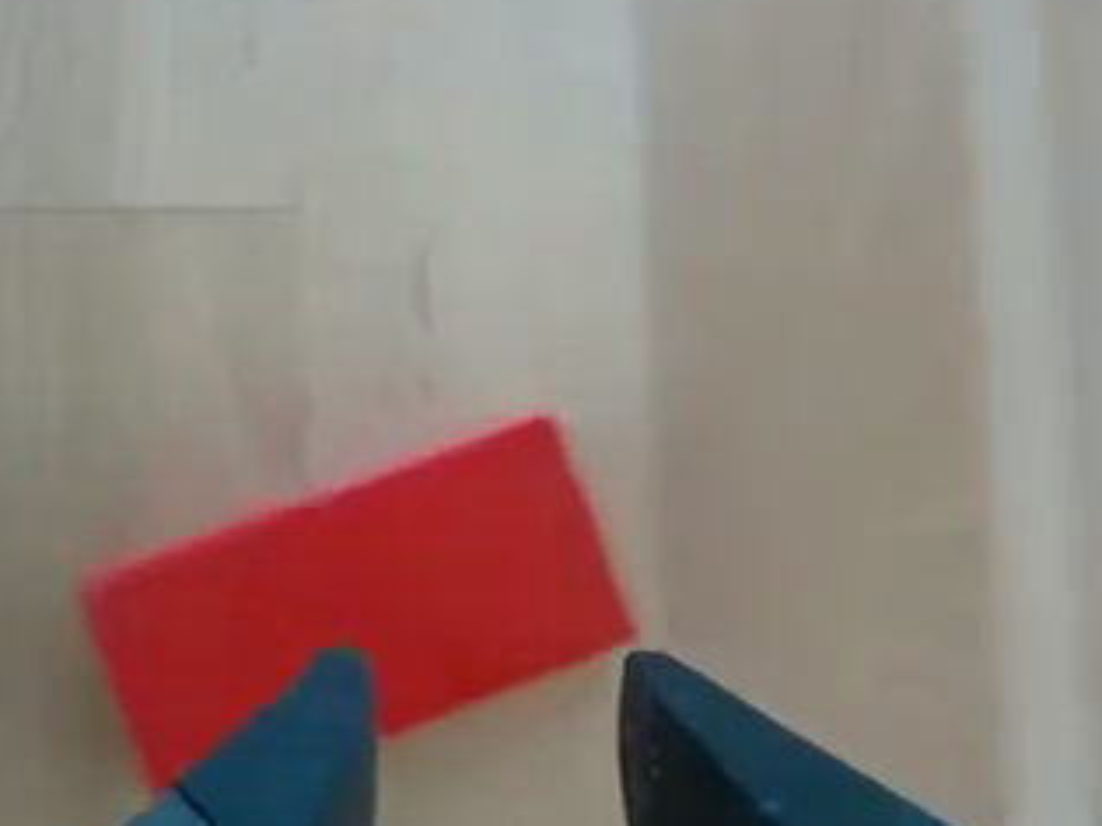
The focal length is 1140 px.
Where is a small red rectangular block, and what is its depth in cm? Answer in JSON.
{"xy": [439, 568], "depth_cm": 13.5}
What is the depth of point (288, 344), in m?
0.149
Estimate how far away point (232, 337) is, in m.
0.148
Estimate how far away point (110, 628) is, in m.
0.131
